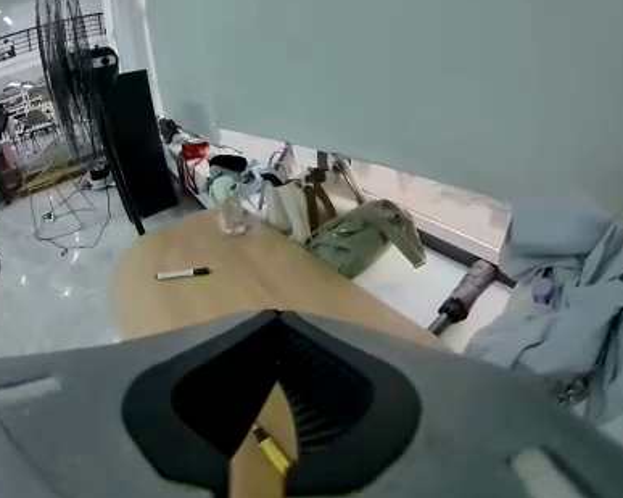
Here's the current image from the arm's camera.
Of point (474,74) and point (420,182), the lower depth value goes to point (474,74).
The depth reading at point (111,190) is one hundred ninety-three centimetres.
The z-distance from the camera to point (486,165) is fifty centimetres.
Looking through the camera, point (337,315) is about fifty-three centimetres away.
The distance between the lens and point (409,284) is sixty-six centimetres.
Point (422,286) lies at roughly sixty-five centimetres from the camera.
